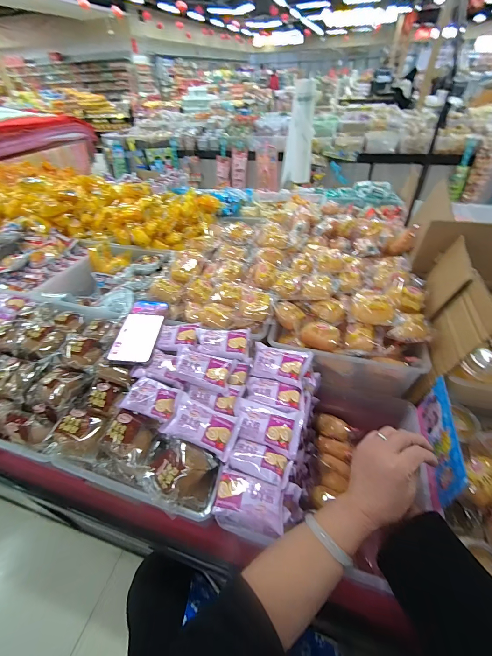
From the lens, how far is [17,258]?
0.855m

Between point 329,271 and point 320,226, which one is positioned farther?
point 320,226

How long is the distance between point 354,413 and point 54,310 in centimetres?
69.7

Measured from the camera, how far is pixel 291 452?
0.418m

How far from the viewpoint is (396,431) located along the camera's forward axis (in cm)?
39.1

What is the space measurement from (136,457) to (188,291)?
365 millimetres

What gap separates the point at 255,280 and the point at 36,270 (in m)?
0.669

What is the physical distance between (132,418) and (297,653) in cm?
57.7

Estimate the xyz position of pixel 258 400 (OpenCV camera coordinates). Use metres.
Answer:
(0.021, 0.120, 0.470)

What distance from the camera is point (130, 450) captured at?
43.9cm

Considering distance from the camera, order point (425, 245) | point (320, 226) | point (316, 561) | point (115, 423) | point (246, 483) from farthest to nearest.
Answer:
1. point (320, 226)
2. point (425, 245)
3. point (115, 423)
4. point (246, 483)
5. point (316, 561)

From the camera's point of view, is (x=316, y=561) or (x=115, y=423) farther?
(x=115, y=423)

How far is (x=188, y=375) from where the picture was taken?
0.468 meters

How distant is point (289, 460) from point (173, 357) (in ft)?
0.855

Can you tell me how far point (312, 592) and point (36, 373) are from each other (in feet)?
1.838

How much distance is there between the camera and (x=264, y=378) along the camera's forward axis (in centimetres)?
49.8

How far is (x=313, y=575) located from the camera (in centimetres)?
32.6

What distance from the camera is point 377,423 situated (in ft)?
1.816

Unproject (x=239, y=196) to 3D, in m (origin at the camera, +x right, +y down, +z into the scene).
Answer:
(-0.023, -0.484, 1.047)

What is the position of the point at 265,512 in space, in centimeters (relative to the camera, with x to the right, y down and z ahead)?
(2.6, 24.5, 37.9)

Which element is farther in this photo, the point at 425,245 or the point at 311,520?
the point at 425,245

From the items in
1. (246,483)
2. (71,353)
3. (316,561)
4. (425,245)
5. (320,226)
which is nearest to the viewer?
(316,561)

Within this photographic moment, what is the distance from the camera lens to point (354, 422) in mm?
575
